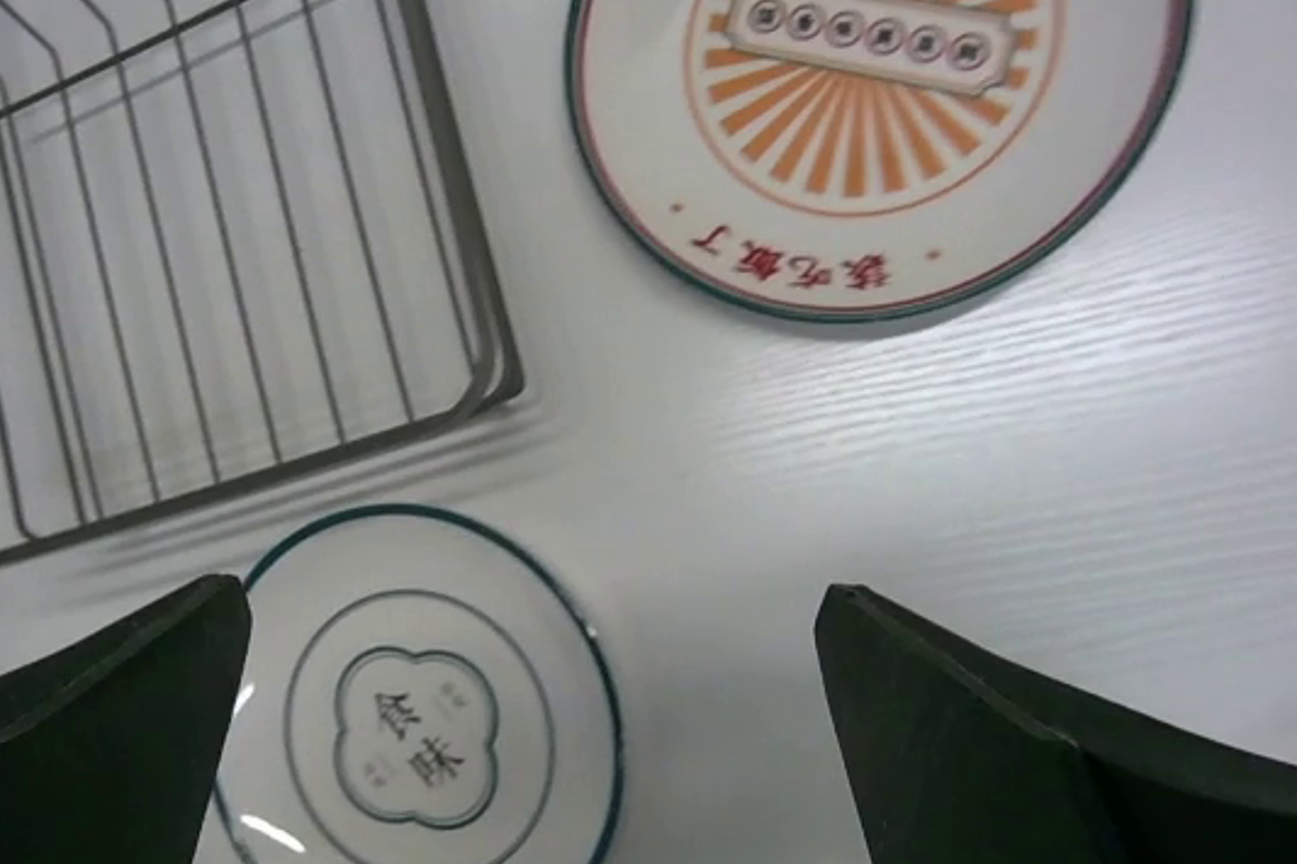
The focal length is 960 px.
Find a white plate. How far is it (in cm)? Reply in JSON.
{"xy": [860, 93], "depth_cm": 33.3}
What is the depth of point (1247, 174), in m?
0.299
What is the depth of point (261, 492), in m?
0.404
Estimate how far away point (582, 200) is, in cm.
36.3
